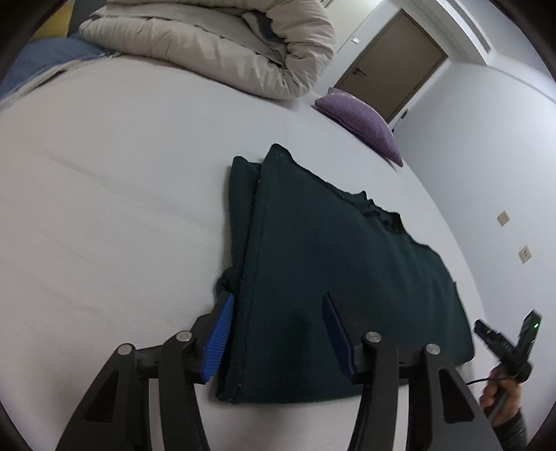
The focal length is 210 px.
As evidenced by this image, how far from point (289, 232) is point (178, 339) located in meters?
0.126

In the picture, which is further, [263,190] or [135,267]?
[263,190]

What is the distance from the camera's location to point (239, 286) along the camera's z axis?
0.134 m

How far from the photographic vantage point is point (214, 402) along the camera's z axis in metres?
0.096

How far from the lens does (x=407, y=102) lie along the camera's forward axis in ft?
7.030

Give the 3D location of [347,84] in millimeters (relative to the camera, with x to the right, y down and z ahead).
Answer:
(909, -2058, 2176)

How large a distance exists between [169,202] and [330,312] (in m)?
0.146

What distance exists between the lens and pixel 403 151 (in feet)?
7.179

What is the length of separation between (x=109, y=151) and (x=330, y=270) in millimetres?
246

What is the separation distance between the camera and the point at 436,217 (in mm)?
667

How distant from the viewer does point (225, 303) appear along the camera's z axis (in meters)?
0.106

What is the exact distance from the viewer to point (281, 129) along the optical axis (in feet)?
1.193

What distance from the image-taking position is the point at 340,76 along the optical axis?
211.5 centimetres

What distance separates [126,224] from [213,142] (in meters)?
0.159

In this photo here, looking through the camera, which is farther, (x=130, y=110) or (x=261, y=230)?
(x=130, y=110)

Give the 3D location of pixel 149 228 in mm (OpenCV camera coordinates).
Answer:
(-95, -8, 137)

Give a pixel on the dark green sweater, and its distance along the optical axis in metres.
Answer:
(334, 278), 0.178 metres

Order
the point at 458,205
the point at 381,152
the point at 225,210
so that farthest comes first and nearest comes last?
the point at 458,205 → the point at 381,152 → the point at 225,210
